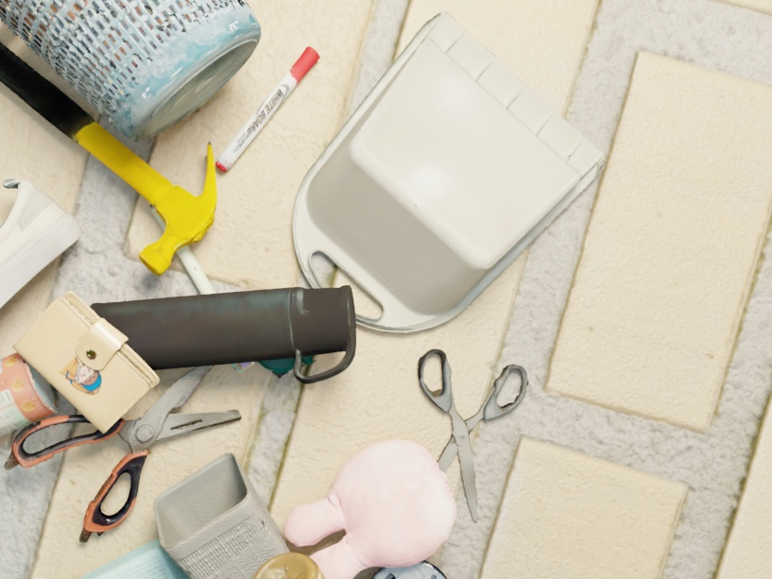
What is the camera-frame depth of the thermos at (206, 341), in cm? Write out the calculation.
Edge pixels: (91, 308), (354, 301)
Physical size parallel to the image plane ≈ 23.8 cm
Apparent size = sqrt((354 - 91)^2 + (308 - 301)^2) = 263 px
Focal length ≈ 870 px
Depth = focal length * physical size / apparent size = 870 * 23.8 / 263 = 78.7 cm
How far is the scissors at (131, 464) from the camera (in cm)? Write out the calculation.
Edge pixels: (82, 541), (231, 410)
Physical size parallel to the image plane ≈ 18.9 cm
Apparent size = sqrt((231 - 82)^2 + (541 - 410)^2) = 198 px
Depth = focal length * physical size / apparent size = 870 * 18.9 / 198 = 83.0 cm
